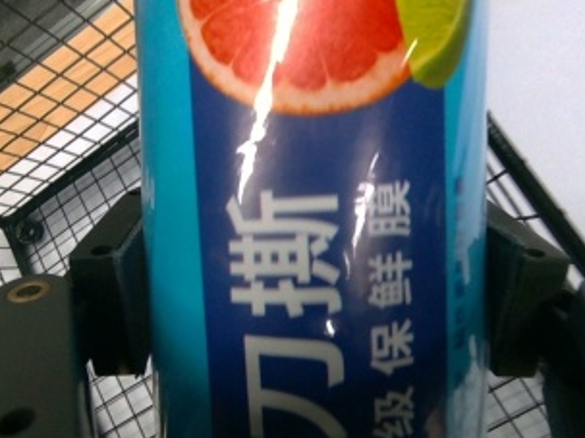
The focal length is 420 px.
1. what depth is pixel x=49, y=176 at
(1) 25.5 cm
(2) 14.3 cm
(1)
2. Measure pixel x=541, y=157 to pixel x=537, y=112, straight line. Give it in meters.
0.020 m.
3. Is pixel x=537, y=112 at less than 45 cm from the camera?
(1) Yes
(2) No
(1)
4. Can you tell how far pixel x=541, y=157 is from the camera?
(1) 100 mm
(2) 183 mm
(2)
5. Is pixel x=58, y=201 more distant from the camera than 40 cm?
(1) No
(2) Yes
(1)
